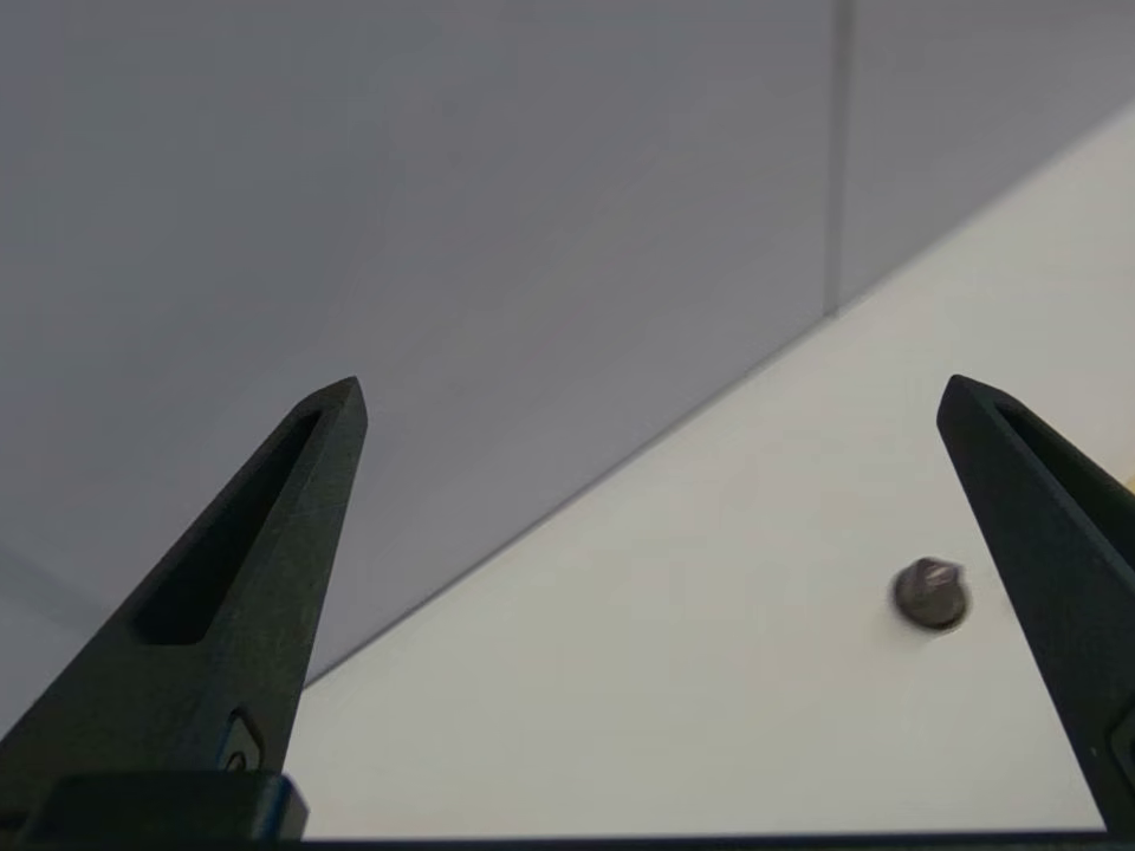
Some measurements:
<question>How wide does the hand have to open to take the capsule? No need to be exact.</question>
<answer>~3 centimetres.</answer>
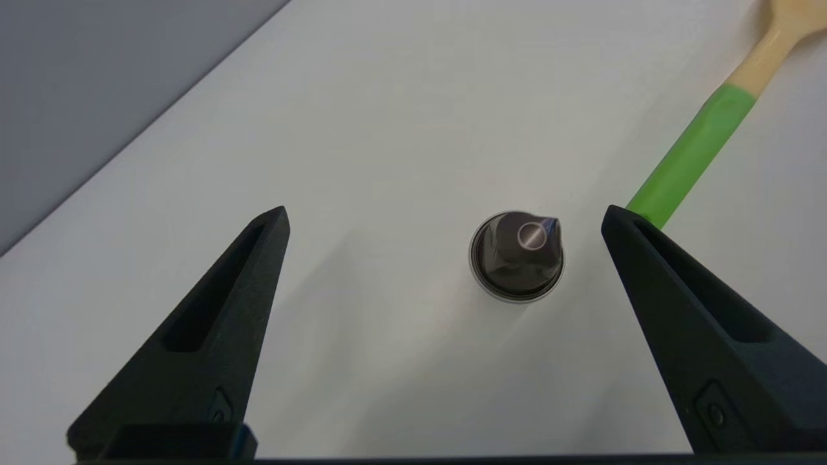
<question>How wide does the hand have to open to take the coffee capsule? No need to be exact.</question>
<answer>~4 centimetres.</answer>
